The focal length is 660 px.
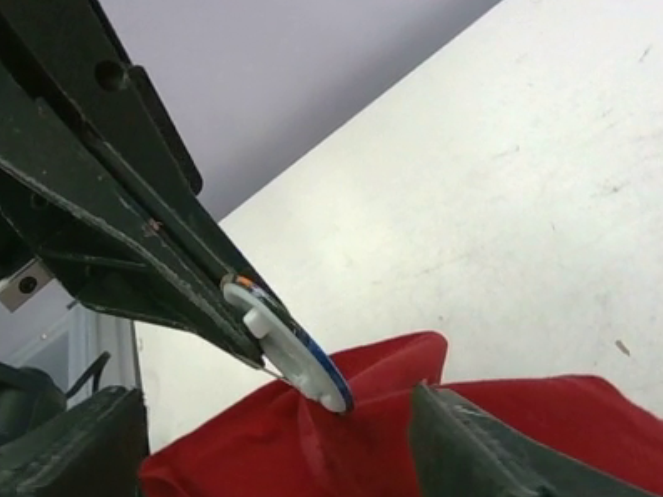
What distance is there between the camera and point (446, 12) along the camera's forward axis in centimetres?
72.1

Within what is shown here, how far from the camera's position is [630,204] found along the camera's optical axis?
44.7 centimetres

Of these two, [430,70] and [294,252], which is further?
[430,70]

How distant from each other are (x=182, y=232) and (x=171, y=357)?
0.479m

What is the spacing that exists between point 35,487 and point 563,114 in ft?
1.696

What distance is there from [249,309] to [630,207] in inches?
14.30

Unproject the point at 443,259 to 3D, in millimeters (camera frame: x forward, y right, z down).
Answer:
(506, 84, 9)

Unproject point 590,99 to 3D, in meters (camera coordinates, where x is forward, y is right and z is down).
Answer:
(0.528, 0.197, -0.114)

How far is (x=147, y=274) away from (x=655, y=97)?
17.07 inches

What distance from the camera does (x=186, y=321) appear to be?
0.178 meters

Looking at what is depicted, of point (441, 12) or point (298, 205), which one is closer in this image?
point (298, 205)

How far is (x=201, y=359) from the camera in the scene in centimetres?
58.9

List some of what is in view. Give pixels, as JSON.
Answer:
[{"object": "brooch", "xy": [299, 342]}]

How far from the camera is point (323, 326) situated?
0.531m

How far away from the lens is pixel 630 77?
0.519 metres

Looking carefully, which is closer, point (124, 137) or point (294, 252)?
point (124, 137)

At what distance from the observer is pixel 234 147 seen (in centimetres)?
73.5

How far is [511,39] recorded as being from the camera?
2.076 ft
